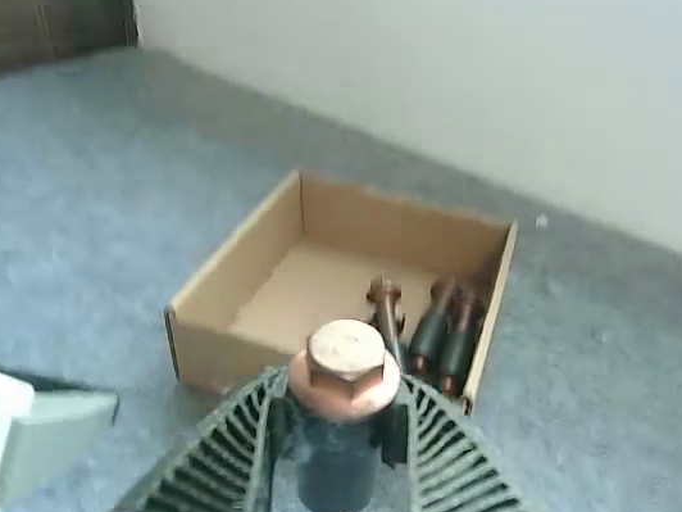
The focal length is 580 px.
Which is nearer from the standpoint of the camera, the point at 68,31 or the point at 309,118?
the point at 309,118

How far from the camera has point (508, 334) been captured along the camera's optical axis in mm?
351

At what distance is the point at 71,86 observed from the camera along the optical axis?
2.080 feet

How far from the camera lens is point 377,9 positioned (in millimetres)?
506

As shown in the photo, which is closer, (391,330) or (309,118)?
(391,330)

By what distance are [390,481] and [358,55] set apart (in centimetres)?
39.9

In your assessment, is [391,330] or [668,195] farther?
[668,195]

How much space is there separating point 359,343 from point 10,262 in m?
0.358

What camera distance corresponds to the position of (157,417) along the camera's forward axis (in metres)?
0.293

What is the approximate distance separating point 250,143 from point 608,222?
1.059 ft

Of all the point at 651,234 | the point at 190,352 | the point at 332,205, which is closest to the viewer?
the point at 190,352

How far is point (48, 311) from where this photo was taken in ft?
1.159

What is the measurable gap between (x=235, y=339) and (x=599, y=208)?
0.327 metres

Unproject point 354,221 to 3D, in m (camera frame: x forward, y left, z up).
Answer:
(0.395, -0.009, 0.024)

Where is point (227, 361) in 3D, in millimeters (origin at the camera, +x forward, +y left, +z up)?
(282, 55, -51)

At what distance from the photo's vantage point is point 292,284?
378 millimetres

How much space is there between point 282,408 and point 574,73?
0.402 m

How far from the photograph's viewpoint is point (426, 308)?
363mm

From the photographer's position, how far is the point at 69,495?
258 mm

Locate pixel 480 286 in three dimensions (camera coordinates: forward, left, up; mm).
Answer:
(381, -93, -21)

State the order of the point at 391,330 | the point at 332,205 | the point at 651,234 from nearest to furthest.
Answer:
the point at 391,330, the point at 332,205, the point at 651,234

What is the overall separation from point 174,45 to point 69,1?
12.6cm

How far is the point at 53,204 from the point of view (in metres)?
0.447
